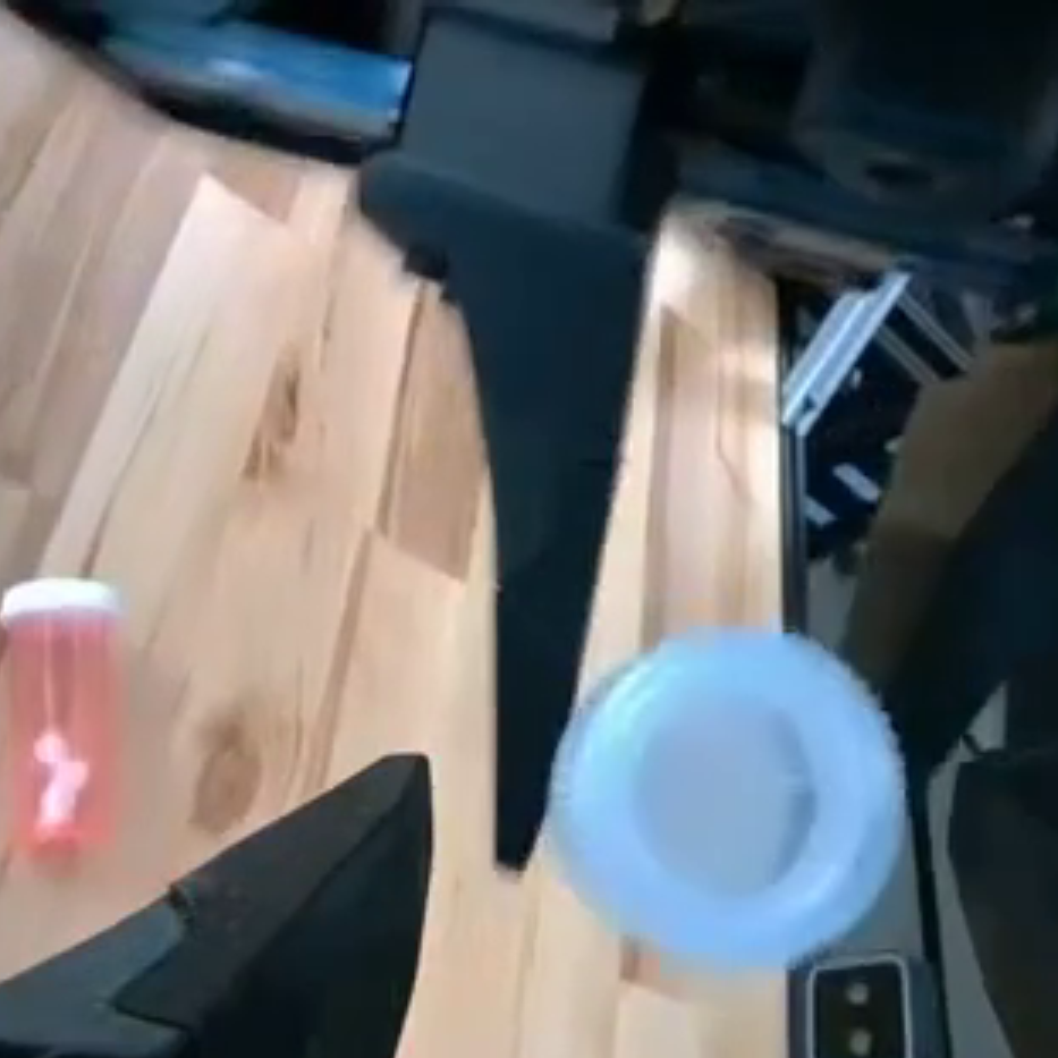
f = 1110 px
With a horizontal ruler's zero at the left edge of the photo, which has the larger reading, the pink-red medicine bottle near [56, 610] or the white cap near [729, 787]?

the white cap

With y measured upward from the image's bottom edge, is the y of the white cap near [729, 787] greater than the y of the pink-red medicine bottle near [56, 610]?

no

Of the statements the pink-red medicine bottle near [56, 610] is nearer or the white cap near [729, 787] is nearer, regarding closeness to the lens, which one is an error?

the pink-red medicine bottle is nearer

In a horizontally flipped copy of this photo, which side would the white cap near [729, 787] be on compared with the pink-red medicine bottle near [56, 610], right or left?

left

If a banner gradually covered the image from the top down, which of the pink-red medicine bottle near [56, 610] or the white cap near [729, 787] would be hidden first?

the pink-red medicine bottle

